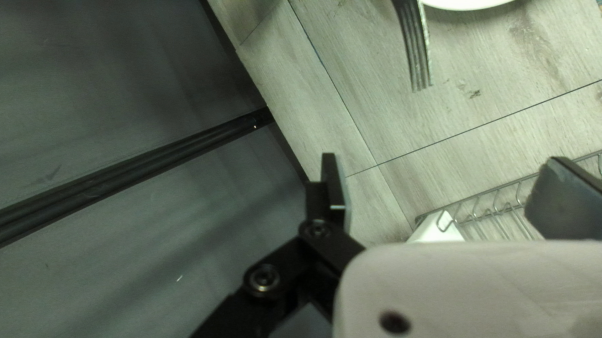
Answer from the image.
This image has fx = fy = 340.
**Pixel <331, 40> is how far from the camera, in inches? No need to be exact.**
20 inches

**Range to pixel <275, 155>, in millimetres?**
725 millimetres

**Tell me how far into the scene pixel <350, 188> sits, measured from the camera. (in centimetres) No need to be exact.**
61 centimetres

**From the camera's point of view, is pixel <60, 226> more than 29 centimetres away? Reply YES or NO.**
YES

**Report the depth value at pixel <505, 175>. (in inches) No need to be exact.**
17 inches

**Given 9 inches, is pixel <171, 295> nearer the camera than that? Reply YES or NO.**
NO

